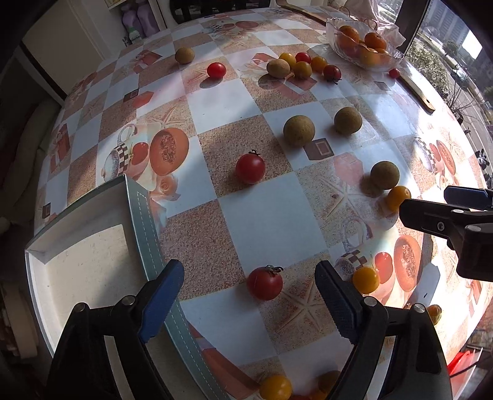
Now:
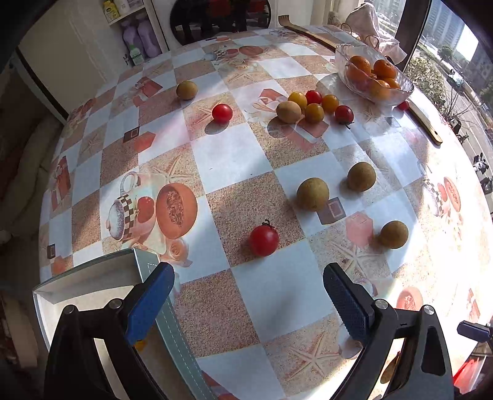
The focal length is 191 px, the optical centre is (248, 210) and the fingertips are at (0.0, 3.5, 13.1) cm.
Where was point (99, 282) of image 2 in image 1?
[91, 226]
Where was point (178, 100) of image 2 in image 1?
[177, 65]
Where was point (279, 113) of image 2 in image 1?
[269, 69]
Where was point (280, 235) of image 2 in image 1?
[267, 167]
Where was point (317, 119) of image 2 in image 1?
[305, 74]
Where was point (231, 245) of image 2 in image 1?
[219, 176]
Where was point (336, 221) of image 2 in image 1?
[324, 158]
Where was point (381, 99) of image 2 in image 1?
[370, 64]
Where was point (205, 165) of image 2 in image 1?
[198, 112]
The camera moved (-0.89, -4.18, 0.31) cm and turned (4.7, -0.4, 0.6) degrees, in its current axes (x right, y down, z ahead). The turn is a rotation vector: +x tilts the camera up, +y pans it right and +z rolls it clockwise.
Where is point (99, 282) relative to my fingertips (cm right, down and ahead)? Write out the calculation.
Match in image 1: (91, 226)
Lens distortion: too large to triangulate
Estimated depth ≈ 13.8 cm
Right of the camera ≈ -14.9 cm
Down from the camera ≈ 7.2 cm
Offset = (right, down, depth) - fingertips = (-14.9, 7.2, 13.8) - (0.0, 3.5, 13.1) = (-14.9, 3.7, 0.7) cm
Between the fingers? no
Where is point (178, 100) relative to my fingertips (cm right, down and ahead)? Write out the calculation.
Match in image 1: (177, 65)
Lens distortion: too large to triangulate
Estimated depth ≈ 21.2 cm
Right of the camera ≈ -9.3 cm
Down from the camera ≈ -14.6 cm
Offset = (right, down, depth) - fingertips = (-9.3, -14.6, 21.2) - (0.0, 3.5, 13.1) = (-9.3, -18.1, 8.1) cm
Between the fingers? no
